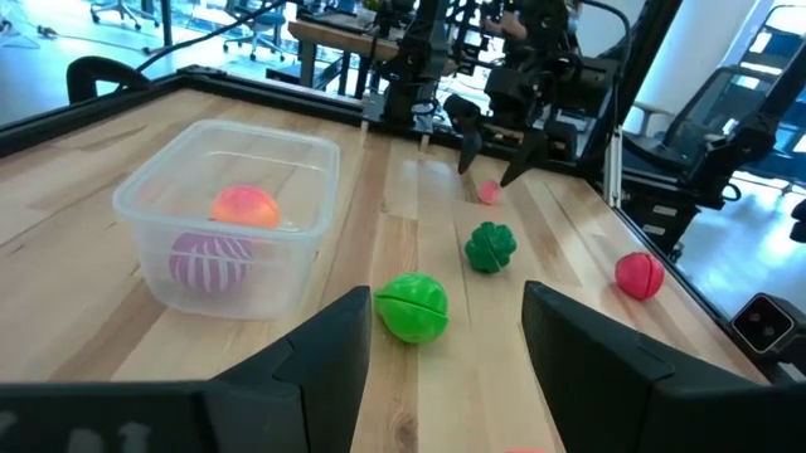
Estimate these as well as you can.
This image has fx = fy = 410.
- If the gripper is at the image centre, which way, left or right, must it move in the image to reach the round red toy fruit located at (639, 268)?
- right
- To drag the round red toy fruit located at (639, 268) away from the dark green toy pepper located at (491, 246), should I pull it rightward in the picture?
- yes
